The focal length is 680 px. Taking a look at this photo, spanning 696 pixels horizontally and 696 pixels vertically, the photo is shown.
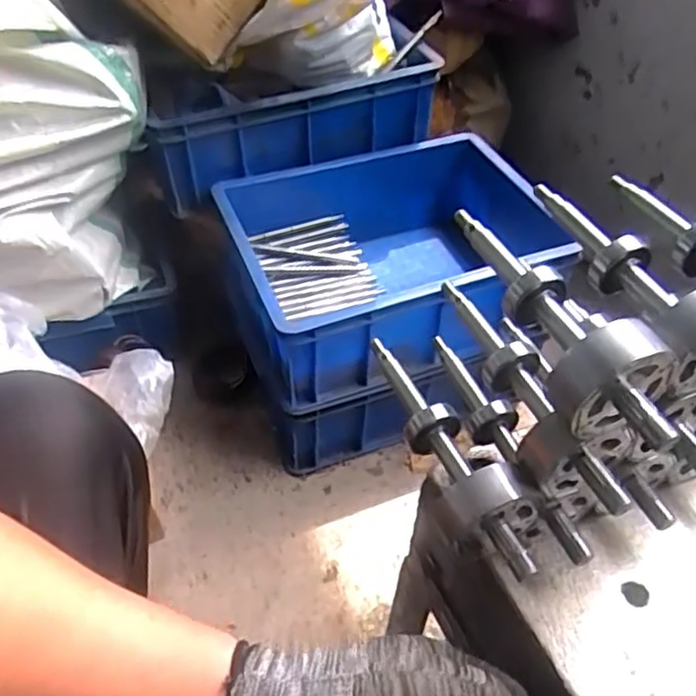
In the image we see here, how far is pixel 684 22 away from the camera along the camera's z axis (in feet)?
3.382

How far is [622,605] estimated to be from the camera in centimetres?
36.4

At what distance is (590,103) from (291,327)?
0.779 metres

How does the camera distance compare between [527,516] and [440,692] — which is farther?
[527,516]

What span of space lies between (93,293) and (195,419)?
0.232m

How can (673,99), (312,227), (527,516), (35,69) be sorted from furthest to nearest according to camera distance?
(673,99)
(312,227)
(35,69)
(527,516)

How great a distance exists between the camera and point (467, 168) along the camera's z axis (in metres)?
0.996

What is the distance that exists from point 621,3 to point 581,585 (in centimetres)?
102.4

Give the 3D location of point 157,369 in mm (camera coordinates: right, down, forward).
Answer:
(-226, 25, 812)

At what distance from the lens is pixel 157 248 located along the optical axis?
39.14 inches

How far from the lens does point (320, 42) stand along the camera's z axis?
2.799ft

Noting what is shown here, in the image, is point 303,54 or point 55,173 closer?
point 55,173

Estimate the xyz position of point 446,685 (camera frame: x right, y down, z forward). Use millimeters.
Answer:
(39, 135, 274)

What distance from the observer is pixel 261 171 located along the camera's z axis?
93.1 centimetres

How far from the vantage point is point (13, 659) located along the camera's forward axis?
274 millimetres

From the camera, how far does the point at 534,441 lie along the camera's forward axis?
317 millimetres

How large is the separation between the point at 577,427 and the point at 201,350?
779 millimetres

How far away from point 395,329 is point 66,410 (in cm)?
42.9

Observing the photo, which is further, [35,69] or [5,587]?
[35,69]

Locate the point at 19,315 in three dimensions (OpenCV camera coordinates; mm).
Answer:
(-397, -39, 825)

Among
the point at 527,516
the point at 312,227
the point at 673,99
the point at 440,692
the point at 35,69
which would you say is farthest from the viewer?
the point at 673,99

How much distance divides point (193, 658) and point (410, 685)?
0.092 m

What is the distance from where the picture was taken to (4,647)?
0.902 feet
